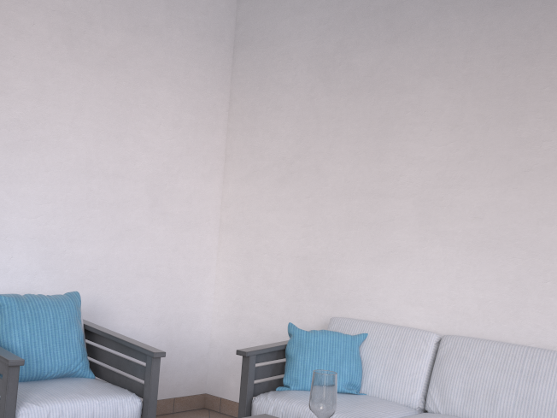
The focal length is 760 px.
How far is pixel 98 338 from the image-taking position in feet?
12.9

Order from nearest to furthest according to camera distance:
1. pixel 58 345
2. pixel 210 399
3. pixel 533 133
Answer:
1. pixel 58 345
2. pixel 533 133
3. pixel 210 399

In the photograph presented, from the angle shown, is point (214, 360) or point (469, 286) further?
point (214, 360)

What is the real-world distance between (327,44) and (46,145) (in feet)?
5.94

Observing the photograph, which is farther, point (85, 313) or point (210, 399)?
point (210, 399)

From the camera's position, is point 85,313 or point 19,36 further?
point 85,313

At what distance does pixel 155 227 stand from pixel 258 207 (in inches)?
27.1

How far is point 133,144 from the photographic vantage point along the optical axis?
14.8ft

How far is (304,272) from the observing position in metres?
4.65

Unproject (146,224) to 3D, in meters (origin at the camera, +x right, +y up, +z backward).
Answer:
(-0.81, -0.09, -4.62)

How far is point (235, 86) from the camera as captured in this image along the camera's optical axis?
16.8 ft

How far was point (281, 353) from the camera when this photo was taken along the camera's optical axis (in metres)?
4.05

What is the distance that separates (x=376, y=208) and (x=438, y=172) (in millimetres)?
423

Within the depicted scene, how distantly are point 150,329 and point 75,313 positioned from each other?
102cm

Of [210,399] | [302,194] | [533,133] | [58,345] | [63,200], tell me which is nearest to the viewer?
[58,345]

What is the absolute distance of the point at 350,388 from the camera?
3906mm

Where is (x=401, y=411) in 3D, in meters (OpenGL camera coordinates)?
(0.58, -0.96, -3.69)

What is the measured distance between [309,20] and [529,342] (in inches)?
91.1

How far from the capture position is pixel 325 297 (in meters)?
4.54

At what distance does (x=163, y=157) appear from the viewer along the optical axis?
4711mm

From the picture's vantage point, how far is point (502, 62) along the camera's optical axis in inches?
156

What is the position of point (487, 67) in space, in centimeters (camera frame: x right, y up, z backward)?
(108, 73, -402)

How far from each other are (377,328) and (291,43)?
1915 mm
